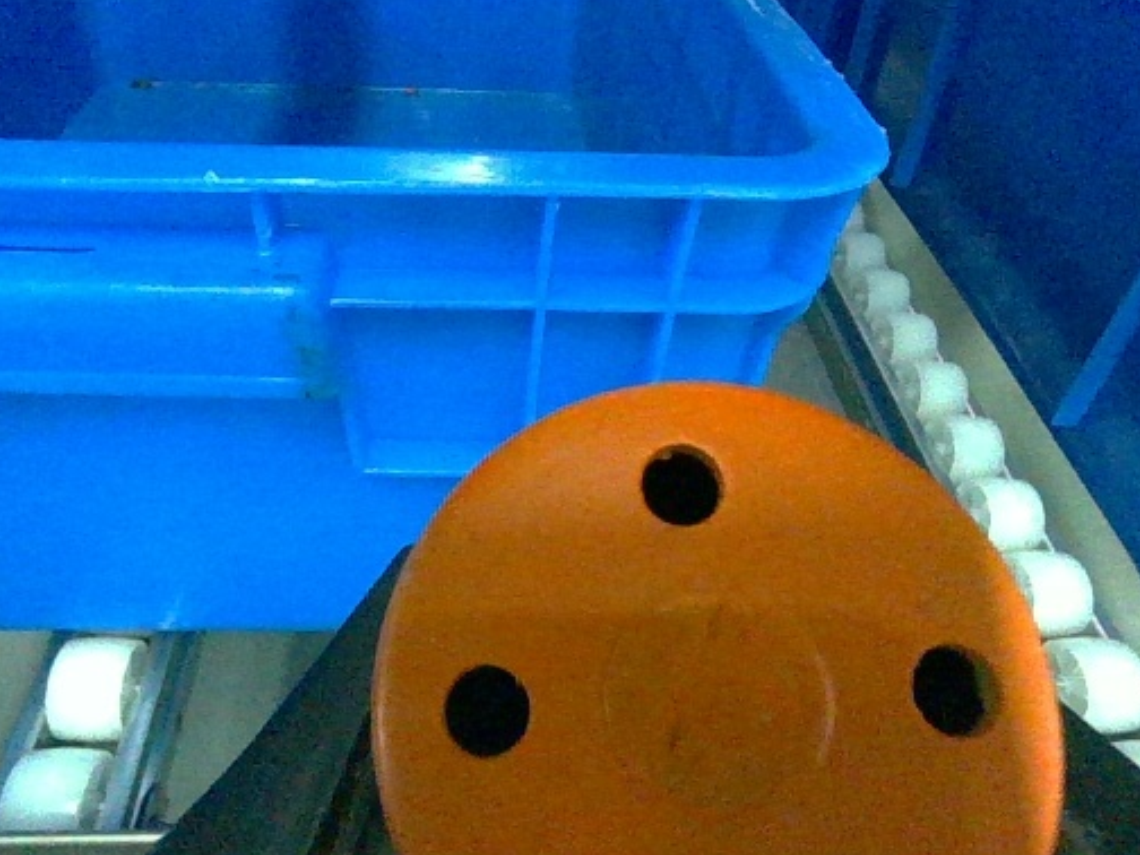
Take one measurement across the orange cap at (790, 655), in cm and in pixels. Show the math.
Physical span ≈ 4.8 cm
Opposite edges: (376, 655), (1046, 655)
Span in the image = 1046 − 376 = 670 px
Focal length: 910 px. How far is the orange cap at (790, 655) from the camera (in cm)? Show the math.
Depth = focal length × physical span ÷ span in the image = 910 × 4.8 ÷ 670 = 6.5 cm
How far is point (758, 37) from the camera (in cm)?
21.3
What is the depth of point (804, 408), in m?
0.069
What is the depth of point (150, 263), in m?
0.150
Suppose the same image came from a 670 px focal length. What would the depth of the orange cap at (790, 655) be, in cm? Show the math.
Depth = focal length × physical span ÷ span in the image = 670 × 4.8 ÷ 670 = 4.8 cm
